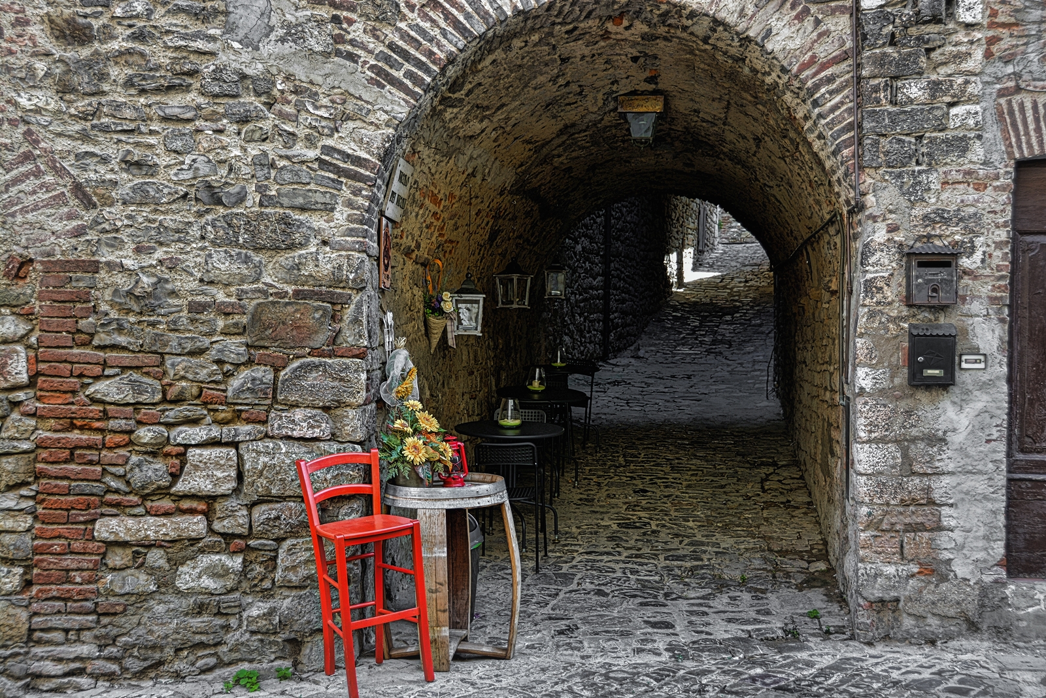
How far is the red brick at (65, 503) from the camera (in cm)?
689.5
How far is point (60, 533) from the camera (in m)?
6.87
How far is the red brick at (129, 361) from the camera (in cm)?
689.5
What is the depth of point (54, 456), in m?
6.90
